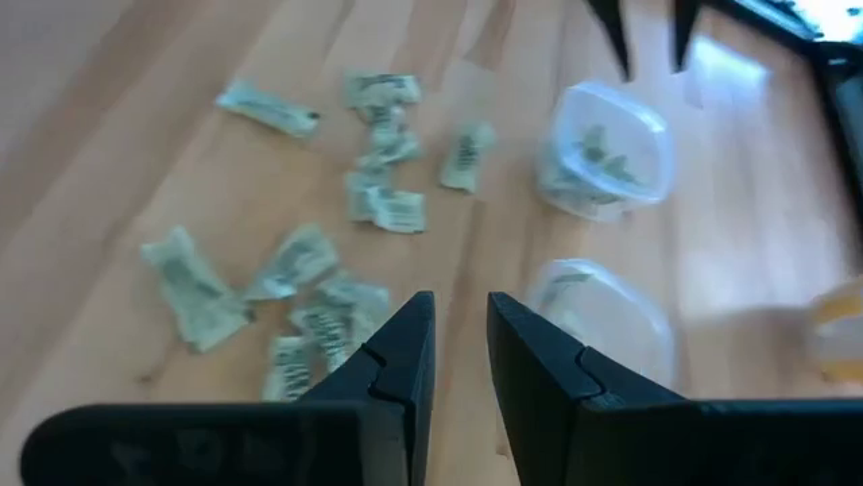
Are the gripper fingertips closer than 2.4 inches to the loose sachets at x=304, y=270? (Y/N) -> N
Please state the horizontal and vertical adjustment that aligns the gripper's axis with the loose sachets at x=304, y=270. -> left: 3.1 inches, down: 1.7 inches
